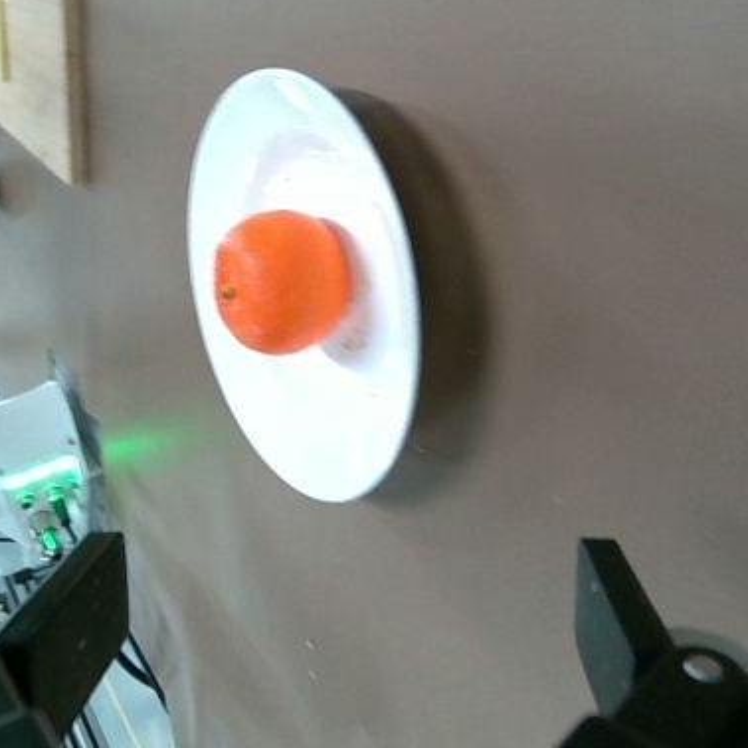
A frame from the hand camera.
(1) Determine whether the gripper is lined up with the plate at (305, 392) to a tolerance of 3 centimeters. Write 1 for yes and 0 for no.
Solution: 0
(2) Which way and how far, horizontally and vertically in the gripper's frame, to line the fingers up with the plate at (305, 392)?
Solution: left: 4.6 centimeters, down: 3.9 centimeters
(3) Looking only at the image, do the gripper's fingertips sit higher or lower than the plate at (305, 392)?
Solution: lower
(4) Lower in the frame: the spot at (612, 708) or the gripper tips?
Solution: the spot at (612, 708)
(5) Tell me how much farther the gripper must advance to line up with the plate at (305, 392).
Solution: 27.6 centimeters
